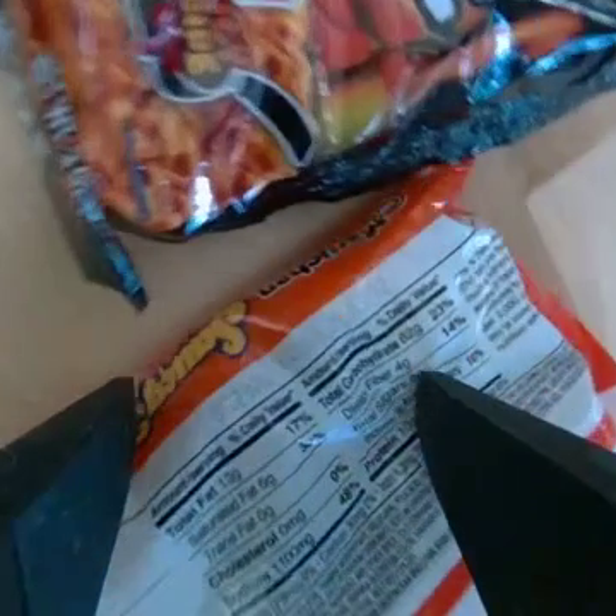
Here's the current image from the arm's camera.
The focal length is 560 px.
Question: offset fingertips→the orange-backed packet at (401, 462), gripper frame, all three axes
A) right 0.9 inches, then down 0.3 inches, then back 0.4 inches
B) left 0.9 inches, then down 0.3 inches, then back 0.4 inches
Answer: A

